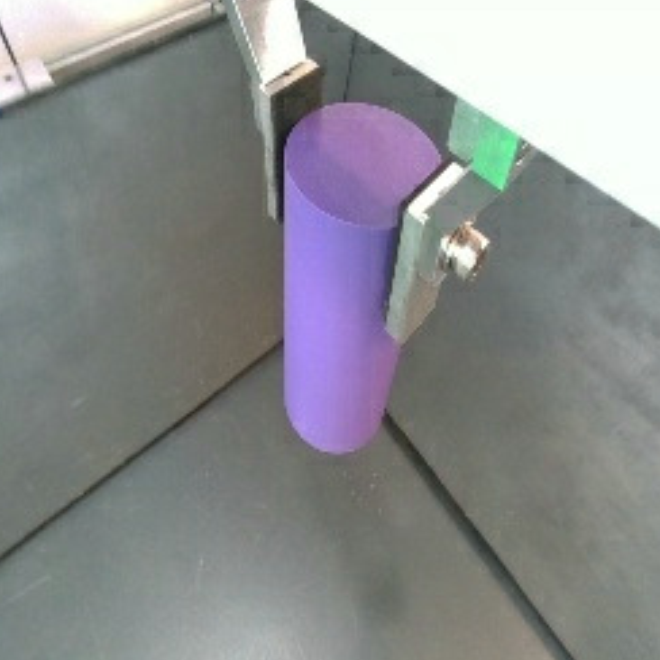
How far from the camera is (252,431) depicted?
0.363 metres

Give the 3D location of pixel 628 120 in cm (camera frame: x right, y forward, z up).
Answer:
(4.3, 6.2, 2.3)

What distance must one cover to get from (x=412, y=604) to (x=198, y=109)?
334 mm

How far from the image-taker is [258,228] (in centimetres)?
38.0

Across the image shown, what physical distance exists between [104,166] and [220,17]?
5.37 inches

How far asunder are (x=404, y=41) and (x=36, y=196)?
1.043ft

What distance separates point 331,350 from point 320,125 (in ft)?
0.188

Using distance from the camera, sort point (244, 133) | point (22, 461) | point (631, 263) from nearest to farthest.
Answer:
1. point (631, 263)
2. point (22, 461)
3. point (244, 133)

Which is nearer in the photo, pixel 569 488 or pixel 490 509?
pixel 569 488

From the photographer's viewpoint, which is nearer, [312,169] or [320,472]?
[312,169]

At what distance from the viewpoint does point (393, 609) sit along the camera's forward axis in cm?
30.0

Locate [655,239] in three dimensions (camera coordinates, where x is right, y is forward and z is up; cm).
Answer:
(20.7, 27.3, 4.3)

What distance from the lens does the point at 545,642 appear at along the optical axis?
0.960ft

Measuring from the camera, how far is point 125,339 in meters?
0.333

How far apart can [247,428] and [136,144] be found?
0.637 feet

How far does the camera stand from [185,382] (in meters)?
0.358

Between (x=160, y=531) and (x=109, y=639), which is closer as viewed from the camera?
(x=109, y=639)

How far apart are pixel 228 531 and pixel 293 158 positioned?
0.255 metres

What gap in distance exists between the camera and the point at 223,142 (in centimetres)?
36.0

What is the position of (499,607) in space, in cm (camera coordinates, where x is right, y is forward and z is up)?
(12.1, 30.3, -14.9)

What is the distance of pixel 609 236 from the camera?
286mm

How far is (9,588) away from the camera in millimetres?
299

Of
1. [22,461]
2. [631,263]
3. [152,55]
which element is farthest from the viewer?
[152,55]
